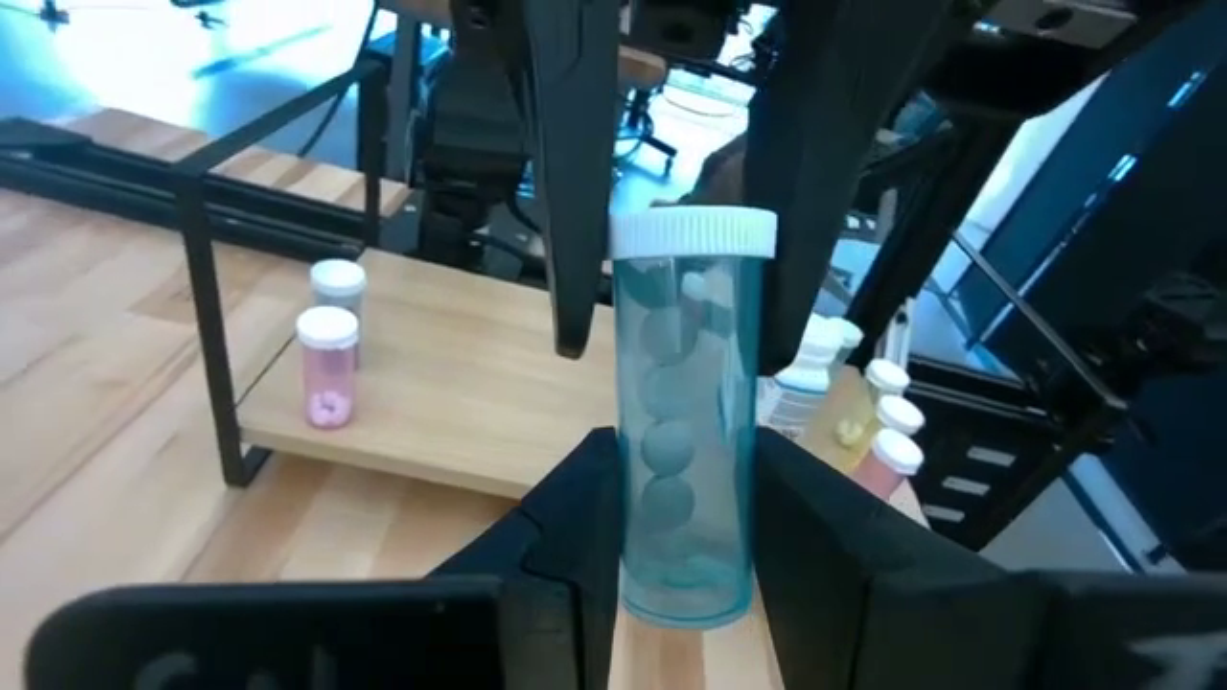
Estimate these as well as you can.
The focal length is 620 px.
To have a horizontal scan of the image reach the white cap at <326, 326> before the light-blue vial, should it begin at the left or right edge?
Left
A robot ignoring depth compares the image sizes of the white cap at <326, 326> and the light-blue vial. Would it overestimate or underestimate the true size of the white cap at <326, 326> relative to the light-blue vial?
Underestimate
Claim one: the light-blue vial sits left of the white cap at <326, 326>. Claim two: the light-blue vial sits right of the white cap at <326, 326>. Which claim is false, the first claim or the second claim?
The first claim
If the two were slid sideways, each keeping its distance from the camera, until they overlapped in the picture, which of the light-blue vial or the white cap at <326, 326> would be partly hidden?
The white cap
